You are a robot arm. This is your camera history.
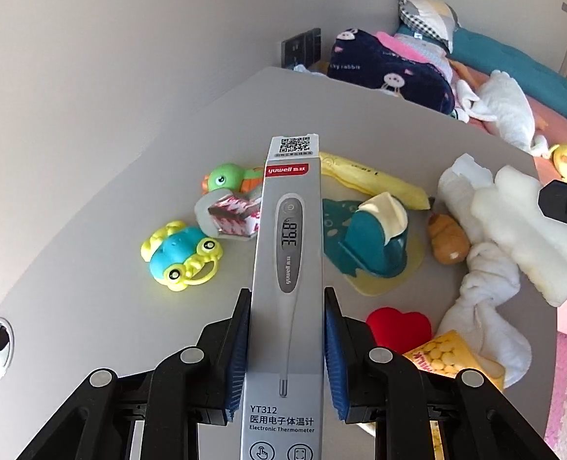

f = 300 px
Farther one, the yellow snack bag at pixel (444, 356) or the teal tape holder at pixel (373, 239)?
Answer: The teal tape holder is farther.
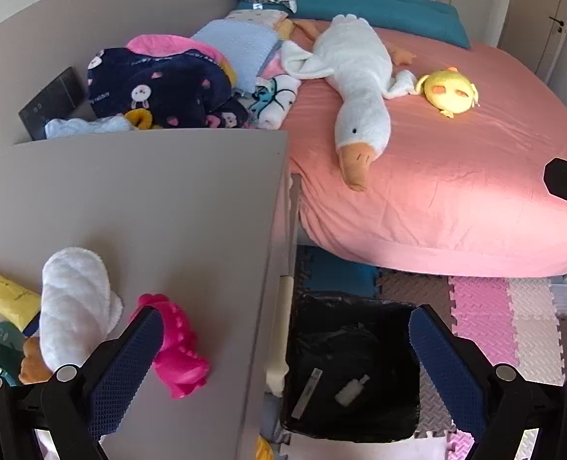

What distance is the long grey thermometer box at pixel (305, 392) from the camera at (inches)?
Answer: Its depth is about 30.7 inches.
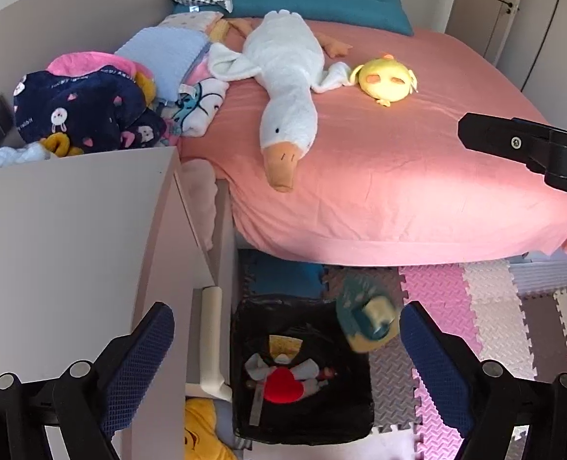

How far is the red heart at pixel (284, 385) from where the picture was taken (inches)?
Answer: I'd estimate 30.8 inches.
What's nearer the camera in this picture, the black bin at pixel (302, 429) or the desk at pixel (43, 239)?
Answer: Closer: the desk
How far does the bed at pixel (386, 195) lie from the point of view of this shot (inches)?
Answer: Its depth is about 30.0 inches.
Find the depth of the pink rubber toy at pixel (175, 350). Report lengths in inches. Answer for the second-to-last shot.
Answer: Depth: 6.2 inches.
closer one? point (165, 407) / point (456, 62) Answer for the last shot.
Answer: Point (165, 407) sits closer.
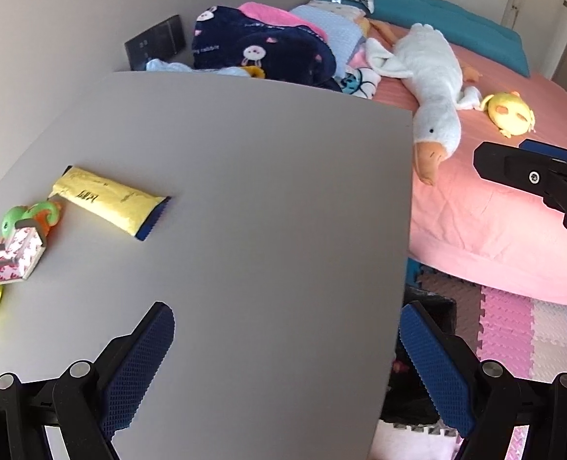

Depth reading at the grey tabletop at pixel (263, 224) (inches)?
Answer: It's roughly 9.5 inches from the lens.
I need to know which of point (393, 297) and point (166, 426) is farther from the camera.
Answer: Farther: point (393, 297)
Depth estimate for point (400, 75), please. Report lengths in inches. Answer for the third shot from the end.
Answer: I'd say 35.4 inches.
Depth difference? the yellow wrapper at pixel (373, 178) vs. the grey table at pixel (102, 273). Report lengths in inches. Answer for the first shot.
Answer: About 1.5 inches further away.
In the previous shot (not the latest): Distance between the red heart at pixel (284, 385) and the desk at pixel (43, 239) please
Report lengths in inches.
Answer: Straight line: 29.3 inches.
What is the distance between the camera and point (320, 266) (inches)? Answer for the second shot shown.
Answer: About 41.9 inches.
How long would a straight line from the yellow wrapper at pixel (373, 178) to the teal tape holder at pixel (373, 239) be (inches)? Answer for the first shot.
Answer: Best guess: 3.0 inches.
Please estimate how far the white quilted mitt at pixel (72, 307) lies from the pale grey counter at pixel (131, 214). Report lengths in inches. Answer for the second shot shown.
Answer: About 4.5 inches, straight-line.
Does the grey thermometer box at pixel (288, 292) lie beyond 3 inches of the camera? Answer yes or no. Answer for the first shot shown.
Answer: Yes.
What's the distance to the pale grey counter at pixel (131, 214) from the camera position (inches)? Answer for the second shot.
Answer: Approximately 10.1 inches.
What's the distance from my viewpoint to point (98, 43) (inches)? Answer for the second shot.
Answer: Approximately 20.3 inches.
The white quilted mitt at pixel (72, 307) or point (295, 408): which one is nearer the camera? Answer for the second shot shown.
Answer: I'd say the white quilted mitt at pixel (72, 307).
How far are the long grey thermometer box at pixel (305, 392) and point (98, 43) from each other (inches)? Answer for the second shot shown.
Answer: My estimate is 42.4 inches.
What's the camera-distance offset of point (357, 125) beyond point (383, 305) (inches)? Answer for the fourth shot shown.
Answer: Estimated 4.6 inches.
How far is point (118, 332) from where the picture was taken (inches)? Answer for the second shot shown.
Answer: Close to 7.5 inches.
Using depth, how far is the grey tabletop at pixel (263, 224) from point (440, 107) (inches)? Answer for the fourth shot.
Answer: 28.0 inches
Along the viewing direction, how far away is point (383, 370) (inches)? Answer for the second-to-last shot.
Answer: I'd estimate 33.8 inches.
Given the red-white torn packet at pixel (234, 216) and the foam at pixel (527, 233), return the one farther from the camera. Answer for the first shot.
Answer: The red-white torn packet is farther.
